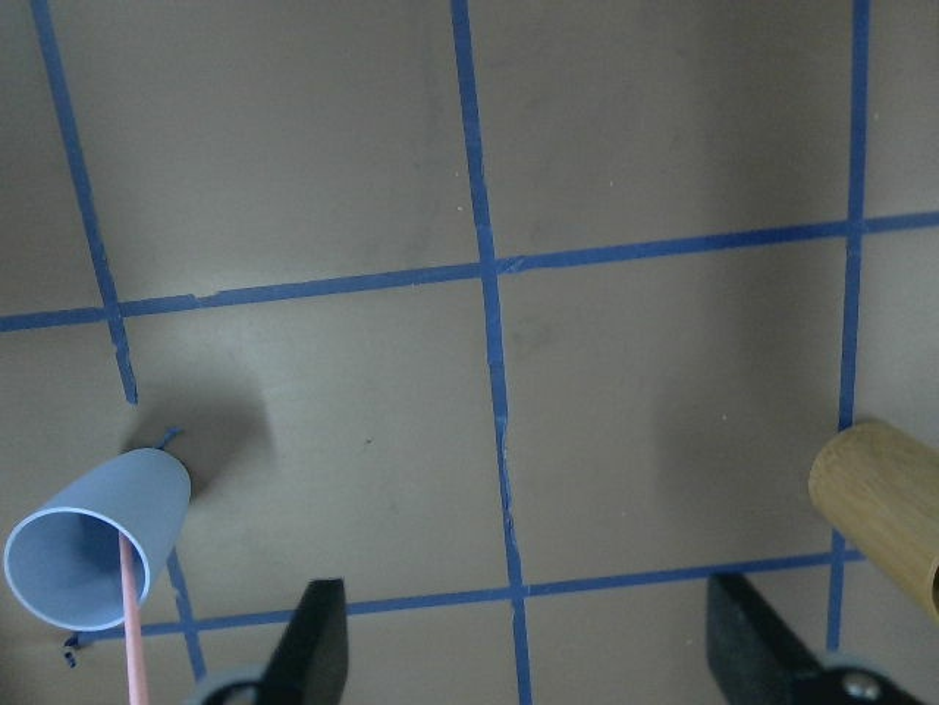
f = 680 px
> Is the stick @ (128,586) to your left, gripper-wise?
Yes.
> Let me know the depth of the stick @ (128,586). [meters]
0.382
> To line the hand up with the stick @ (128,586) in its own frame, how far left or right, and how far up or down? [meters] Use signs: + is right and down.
(-0.206, 0.098)
